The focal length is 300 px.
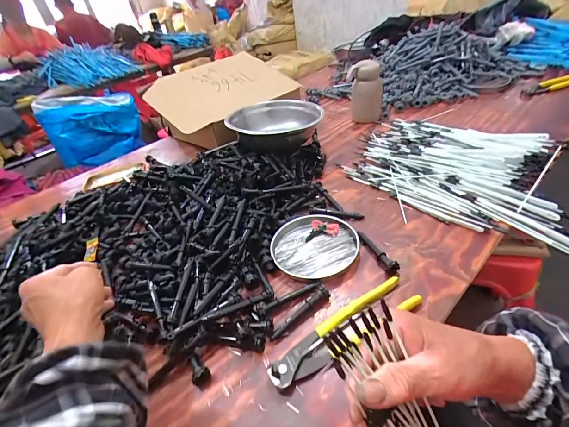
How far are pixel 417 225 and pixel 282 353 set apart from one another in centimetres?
29.5

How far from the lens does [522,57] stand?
905 mm

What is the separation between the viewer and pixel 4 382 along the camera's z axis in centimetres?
36.5

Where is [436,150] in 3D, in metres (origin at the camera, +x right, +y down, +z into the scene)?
(0.289, -0.120, 0.572)

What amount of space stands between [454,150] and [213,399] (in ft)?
1.822

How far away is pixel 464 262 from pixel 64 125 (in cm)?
181.4

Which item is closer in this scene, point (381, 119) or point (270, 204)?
point (270, 204)

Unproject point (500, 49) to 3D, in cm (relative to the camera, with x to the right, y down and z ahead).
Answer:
(65.7, -49.8, 91.7)

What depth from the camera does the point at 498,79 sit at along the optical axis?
85.1cm

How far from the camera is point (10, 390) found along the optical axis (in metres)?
0.208

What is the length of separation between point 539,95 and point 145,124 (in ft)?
8.485

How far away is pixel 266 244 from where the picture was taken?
0.484 m

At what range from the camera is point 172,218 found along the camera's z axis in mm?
543

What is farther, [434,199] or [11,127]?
[11,127]

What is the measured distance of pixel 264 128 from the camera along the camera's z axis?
0.775 metres

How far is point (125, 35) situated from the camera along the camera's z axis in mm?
2037

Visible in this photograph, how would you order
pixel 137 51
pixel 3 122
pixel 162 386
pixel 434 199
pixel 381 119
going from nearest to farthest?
pixel 162 386
pixel 434 199
pixel 381 119
pixel 3 122
pixel 137 51

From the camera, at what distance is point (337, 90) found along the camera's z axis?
983 millimetres

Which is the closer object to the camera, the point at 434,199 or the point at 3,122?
the point at 434,199

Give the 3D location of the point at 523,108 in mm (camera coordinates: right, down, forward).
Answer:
(571, -251, 719)

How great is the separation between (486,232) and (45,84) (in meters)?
2.140

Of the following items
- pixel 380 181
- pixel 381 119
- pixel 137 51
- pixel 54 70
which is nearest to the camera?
pixel 380 181

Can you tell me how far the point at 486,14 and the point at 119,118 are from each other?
1680mm
